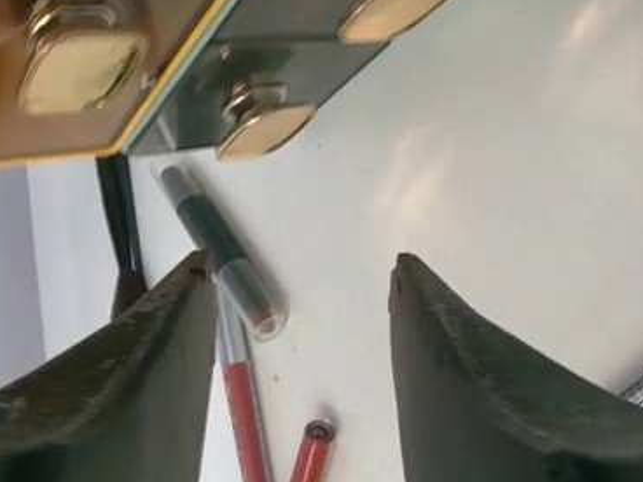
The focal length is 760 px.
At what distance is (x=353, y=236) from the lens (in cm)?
28.8

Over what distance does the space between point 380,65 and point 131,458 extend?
0.206 metres

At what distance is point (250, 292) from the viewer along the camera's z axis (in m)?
0.341

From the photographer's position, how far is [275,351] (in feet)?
1.155

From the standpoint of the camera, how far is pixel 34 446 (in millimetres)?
58

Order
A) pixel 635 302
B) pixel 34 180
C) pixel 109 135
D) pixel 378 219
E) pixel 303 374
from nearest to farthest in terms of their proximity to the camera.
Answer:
1. pixel 635 302
2. pixel 109 135
3. pixel 378 219
4. pixel 303 374
5. pixel 34 180

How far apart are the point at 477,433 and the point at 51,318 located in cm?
64.2

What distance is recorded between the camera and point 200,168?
38.3cm

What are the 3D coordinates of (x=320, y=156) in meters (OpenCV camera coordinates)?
(-0.001, -0.034, 0.298)

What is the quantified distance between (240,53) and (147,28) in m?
0.034

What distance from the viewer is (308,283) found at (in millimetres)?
319

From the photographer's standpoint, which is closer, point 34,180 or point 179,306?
point 179,306

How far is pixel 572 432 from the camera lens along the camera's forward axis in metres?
0.070

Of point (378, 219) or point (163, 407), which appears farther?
point (378, 219)

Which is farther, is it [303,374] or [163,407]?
[303,374]

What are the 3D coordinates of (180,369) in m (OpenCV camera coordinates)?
(-0.019, 0.017, 0.102)

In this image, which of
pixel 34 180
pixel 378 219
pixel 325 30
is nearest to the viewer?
pixel 325 30

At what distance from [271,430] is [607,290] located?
207 millimetres

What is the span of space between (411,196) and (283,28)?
77 mm

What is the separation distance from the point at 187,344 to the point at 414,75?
0.534ft

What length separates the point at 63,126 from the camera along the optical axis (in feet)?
0.753

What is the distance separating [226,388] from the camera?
1.219 ft

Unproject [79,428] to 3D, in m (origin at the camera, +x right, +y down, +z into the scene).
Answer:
(-0.022, 0.017, 0.068)
